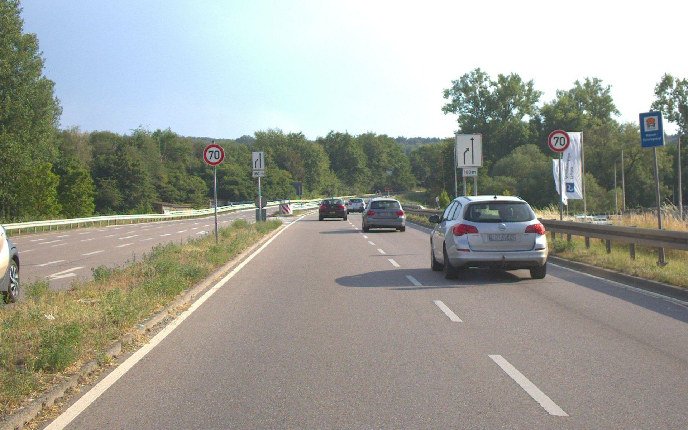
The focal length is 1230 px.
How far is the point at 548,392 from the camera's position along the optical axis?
31.5 ft

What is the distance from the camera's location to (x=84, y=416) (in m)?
8.59

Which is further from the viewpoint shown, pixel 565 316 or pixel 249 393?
pixel 565 316

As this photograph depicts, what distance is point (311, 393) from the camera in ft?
31.1

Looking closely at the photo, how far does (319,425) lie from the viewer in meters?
8.23

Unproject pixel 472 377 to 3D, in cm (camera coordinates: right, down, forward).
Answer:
(111, 140, 1041)

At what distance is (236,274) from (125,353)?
1248 cm

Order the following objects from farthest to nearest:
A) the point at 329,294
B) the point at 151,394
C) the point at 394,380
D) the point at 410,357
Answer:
the point at 329,294 > the point at 410,357 > the point at 394,380 > the point at 151,394

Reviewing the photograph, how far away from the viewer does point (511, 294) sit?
61.7ft

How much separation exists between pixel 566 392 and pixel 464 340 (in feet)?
11.5

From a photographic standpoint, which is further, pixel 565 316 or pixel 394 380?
pixel 565 316

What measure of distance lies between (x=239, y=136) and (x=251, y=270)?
966 centimetres

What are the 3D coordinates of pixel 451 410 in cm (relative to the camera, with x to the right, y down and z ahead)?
(78, 142, 874)

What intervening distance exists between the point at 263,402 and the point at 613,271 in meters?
14.3

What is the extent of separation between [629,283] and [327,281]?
5.24 m

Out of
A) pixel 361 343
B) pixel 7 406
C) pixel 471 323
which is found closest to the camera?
pixel 7 406

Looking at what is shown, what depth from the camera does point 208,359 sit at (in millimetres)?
11612

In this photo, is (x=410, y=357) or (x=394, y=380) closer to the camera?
(x=394, y=380)

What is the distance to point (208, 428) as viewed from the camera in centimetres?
807

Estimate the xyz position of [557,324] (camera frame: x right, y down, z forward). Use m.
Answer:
(2.55, 1.34, 14.49)

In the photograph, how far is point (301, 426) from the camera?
822 cm

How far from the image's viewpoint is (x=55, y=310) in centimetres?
1396

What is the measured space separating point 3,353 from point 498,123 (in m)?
49.8
